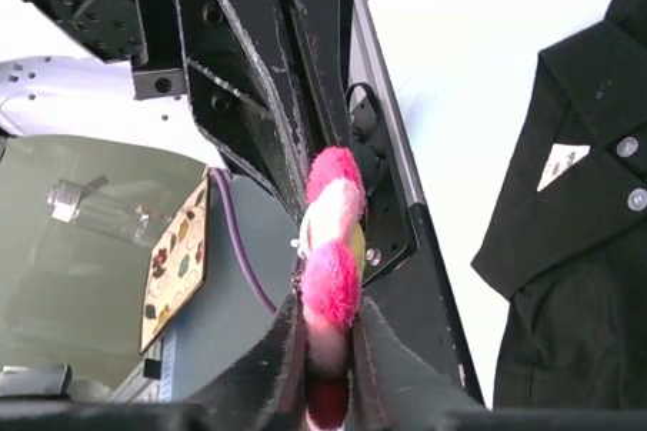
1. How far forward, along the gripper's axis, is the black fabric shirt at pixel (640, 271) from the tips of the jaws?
0.080 m
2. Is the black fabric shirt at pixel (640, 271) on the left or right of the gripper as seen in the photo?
Right
